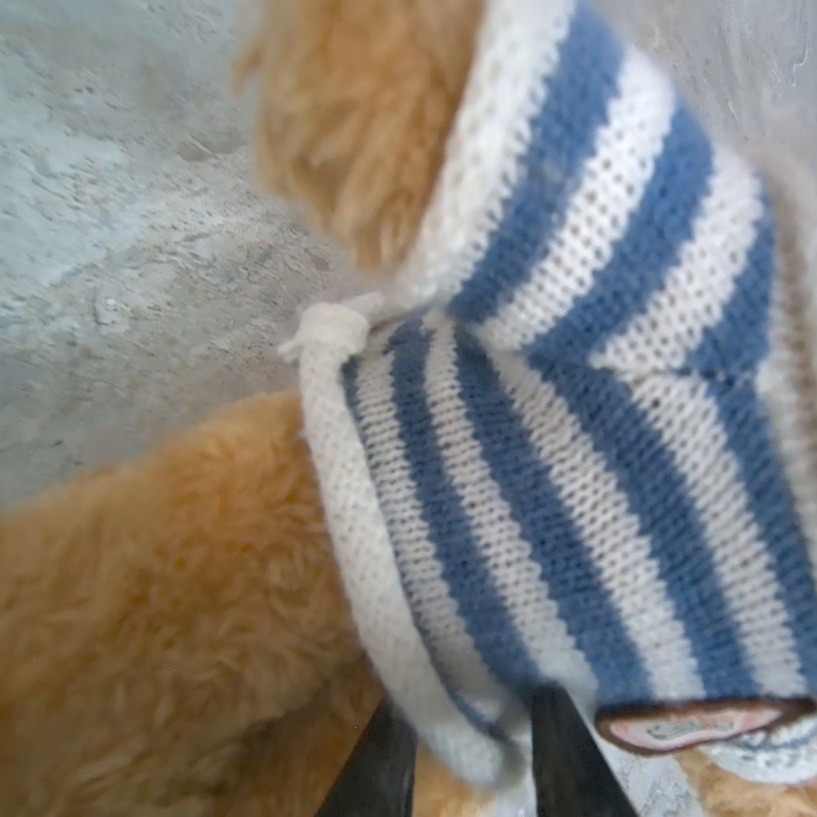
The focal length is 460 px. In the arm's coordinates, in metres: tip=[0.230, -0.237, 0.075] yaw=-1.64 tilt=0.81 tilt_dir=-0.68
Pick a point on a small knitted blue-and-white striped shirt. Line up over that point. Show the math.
Small knitted blue-and-white striped shirt: at (592, 440)
Spot straight below the gripper: (468, 698)
Error right in the picture ≈ -0.004 m
Error up in the picture ≈ 0.045 m
Picture right, in the arm's axes = (cos(yaw), sin(yaw)) = (cos(-1.64), sin(-1.64)) = (-0.069, -0.998)
Picture up, in the arm's axes = (-sin(yaw), cos(yaw)) = (0.998, -0.069)
Move = error right × picture right + error up × picture up = -0.004 × (-0.069, -0.998) + 0.045 × (0.998, -0.069) = (0.045, 0.001) m
New position = tip + move = (0.230, -0.237) + (0.045, 0.001) = (0.275, -0.236) m
Length of the move = √(0.045² + 0.001²) = 0.045 m
Already lined up (within 0.02 m)? 0.045 ≥ 0.02, so no
